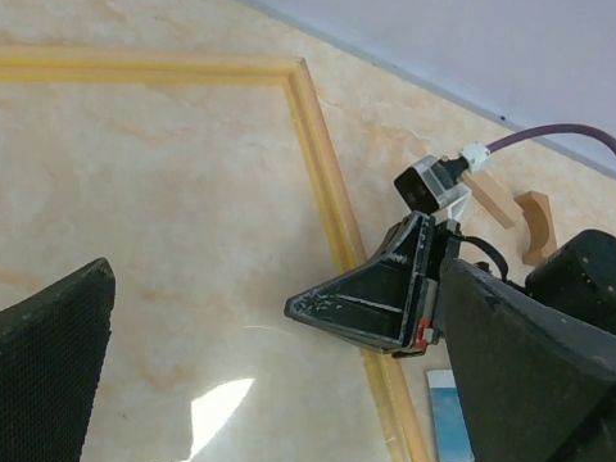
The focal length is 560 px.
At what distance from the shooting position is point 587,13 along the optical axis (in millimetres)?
536

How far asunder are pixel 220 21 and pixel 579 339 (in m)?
0.49

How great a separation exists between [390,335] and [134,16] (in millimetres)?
347

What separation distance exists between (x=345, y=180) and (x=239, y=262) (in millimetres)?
140

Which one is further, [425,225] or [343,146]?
[343,146]

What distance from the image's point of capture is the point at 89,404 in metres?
0.13

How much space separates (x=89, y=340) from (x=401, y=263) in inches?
11.82

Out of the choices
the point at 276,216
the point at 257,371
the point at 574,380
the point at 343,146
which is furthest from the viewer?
the point at 343,146

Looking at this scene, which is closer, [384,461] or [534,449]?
[534,449]

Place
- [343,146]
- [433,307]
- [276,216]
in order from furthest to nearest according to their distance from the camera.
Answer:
[343,146] > [276,216] > [433,307]

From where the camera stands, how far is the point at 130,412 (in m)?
0.36

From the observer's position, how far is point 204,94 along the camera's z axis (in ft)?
1.57

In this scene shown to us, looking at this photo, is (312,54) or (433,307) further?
(312,54)

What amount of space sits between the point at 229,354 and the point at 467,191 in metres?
0.22

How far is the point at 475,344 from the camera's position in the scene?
0.12m

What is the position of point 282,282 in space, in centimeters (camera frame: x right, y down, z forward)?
(-2.1, 4.1, 45.0)

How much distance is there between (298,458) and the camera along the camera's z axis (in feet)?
1.33

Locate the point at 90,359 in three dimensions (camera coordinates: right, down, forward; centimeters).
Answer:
(-5.0, 3.0, 12.7)

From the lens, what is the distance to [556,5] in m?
0.53

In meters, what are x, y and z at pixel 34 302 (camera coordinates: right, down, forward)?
(-0.055, 0.014, 0.109)

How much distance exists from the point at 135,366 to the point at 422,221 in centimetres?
22.7

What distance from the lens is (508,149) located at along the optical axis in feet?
2.12

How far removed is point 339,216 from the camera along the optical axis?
488 millimetres
